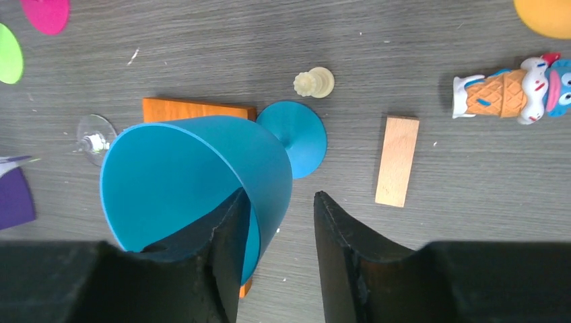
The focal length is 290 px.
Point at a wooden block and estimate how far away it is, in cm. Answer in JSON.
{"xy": [401, 131], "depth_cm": 23.0}
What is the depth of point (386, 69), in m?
0.233
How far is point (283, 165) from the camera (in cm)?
15.8
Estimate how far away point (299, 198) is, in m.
0.291
